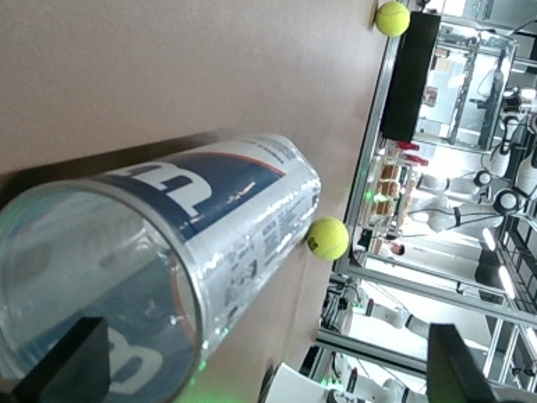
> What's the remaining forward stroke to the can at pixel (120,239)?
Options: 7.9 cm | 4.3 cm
4.3 cm
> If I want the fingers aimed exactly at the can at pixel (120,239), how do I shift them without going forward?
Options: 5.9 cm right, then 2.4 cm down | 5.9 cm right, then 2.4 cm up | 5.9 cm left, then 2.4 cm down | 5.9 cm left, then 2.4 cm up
5.9 cm left, then 2.4 cm up
